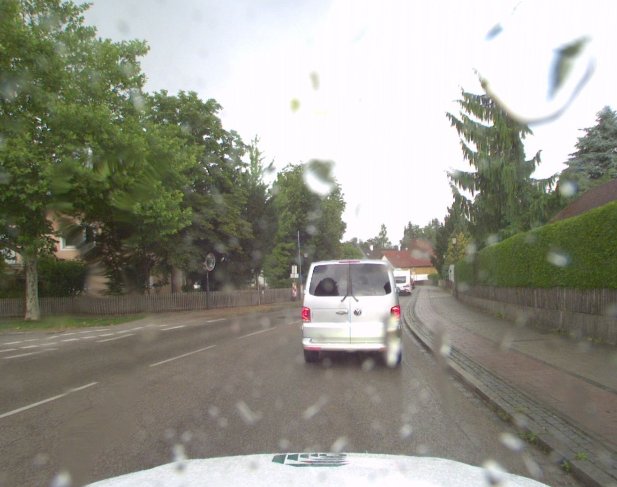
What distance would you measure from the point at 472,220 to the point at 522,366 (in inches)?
667

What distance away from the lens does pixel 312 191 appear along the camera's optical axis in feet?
153

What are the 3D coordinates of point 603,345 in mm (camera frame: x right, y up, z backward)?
(5633, -1940, -8646)

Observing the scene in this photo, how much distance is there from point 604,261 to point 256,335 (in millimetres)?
8910

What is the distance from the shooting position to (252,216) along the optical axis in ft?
88.7

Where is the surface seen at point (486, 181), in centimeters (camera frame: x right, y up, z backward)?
(784, 266, -2049)

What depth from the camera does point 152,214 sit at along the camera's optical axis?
16813 millimetres

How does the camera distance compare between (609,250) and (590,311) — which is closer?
(609,250)

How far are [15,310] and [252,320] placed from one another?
45.1 ft

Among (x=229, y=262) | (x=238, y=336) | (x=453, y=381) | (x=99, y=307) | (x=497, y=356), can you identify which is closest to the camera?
(x=453, y=381)

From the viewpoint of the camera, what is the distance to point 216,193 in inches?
1003

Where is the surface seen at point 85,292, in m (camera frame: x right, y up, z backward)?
(-12.16, -2.67, -24.47)

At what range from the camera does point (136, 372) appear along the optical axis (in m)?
7.82

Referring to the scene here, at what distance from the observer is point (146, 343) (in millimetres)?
12168

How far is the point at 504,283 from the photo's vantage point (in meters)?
15.3

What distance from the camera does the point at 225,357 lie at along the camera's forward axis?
940 cm

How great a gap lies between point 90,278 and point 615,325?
25159 millimetres

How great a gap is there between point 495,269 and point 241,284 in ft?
51.6

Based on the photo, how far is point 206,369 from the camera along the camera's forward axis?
26.7ft

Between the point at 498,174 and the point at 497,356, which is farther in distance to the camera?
the point at 498,174

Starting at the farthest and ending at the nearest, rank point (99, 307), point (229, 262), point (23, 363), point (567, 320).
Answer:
point (229, 262) > point (99, 307) > point (567, 320) > point (23, 363)

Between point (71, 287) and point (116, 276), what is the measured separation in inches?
101

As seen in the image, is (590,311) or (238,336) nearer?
(590,311)
